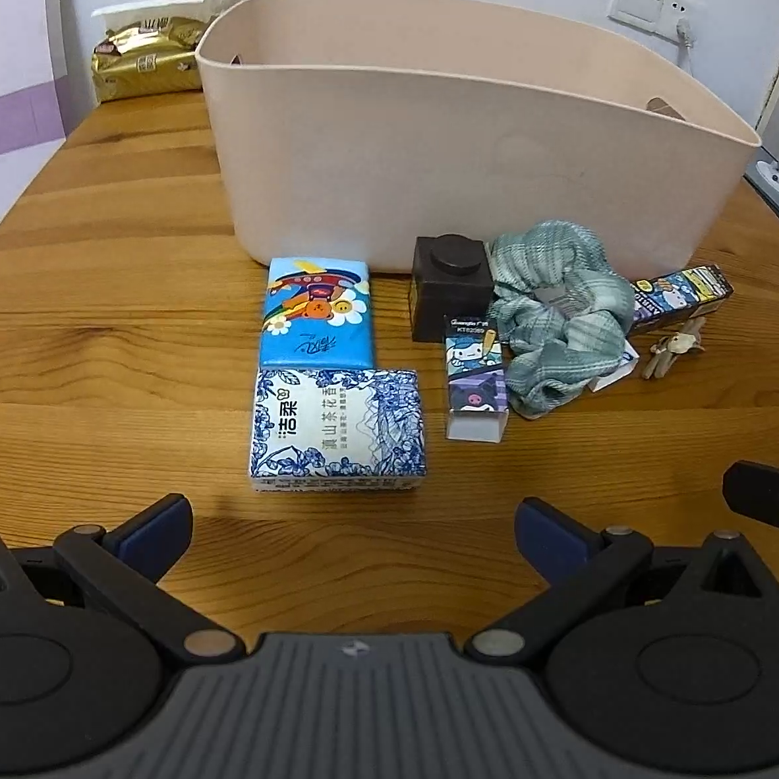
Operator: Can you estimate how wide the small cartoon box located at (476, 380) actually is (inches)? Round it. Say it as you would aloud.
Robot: One inch
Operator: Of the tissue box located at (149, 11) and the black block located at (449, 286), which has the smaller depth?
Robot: The black block
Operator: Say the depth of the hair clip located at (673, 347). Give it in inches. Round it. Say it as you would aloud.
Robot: Eight inches
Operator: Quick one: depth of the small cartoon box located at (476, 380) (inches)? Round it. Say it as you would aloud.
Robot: Seven inches
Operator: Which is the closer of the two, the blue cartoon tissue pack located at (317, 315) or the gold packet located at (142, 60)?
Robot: The blue cartoon tissue pack
